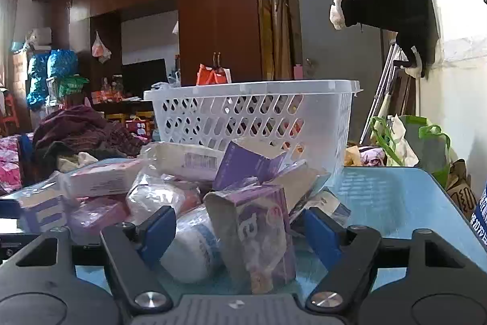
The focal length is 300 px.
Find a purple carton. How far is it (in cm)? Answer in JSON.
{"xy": [249, 219], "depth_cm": 15.6}
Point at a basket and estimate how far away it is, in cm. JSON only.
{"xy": [303, 117], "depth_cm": 31.2}
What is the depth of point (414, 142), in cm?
73.0
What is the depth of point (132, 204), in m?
0.20
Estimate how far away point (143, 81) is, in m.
3.08
